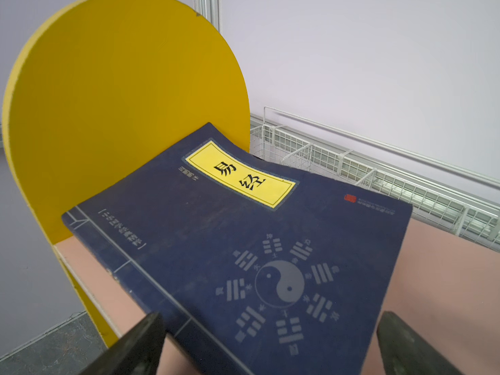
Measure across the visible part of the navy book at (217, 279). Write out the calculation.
Physical span ≈ 13.0 cm
Edge pixels: (188, 353), (266, 162)
Span in the image = √((266 - 188)² + (353 - 162)²) = 206 px
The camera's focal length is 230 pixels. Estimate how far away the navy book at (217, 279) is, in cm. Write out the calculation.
Depth = focal length · physical span / span in the image = 230 · 13.0 / 206 = 14.5 cm
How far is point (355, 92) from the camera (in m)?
0.341
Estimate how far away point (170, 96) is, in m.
0.180
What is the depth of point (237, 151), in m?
0.200
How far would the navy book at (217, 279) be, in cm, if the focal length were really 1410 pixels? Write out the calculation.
Depth = focal length · physical span / span in the image = 1410 · 13.0 / 206 = 89.0 cm
